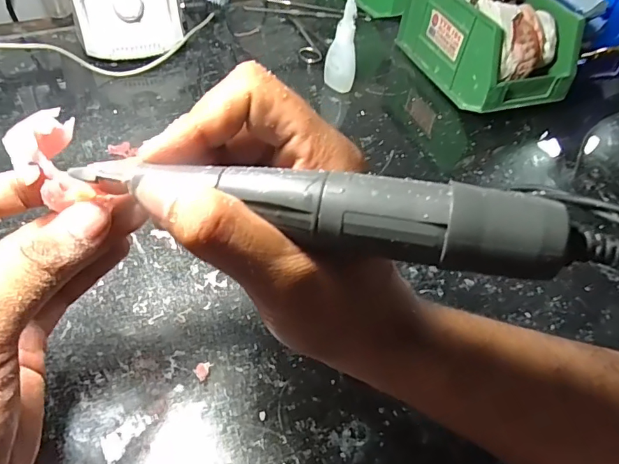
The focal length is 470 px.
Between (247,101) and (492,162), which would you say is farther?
(492,162)

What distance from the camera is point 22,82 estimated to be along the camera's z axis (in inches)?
17.08

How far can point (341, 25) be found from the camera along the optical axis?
43.3 cm

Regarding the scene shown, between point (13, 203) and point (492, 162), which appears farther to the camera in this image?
point (492, 162)

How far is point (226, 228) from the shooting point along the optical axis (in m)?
0.14

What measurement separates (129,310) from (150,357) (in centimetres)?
3.6

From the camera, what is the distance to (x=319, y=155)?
0.17 m

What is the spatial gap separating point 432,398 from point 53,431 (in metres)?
0.19

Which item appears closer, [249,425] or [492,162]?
[249,425]

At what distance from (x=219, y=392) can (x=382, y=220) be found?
6.40 inches

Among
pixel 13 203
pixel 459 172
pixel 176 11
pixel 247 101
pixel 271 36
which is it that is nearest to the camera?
pixel 247 101

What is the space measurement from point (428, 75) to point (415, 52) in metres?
0.04

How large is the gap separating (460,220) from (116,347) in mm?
215

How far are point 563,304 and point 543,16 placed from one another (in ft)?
0.93

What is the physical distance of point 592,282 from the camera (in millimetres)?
337

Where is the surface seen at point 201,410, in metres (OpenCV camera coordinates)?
(-0.059, 0.096, 0.252)

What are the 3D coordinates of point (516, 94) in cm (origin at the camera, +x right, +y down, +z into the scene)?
(19.4, -13.0, 44.4)

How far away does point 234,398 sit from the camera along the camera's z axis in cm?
25.7

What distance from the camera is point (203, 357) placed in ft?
0.88

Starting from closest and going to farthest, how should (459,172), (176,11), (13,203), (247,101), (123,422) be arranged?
(247,101), (13,203), (123,422), (459,172), (176,11)

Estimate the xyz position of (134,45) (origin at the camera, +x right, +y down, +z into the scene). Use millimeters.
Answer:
(-174, -185, 456)

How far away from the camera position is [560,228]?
0.448 feet

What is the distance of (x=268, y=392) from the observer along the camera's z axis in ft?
0.86
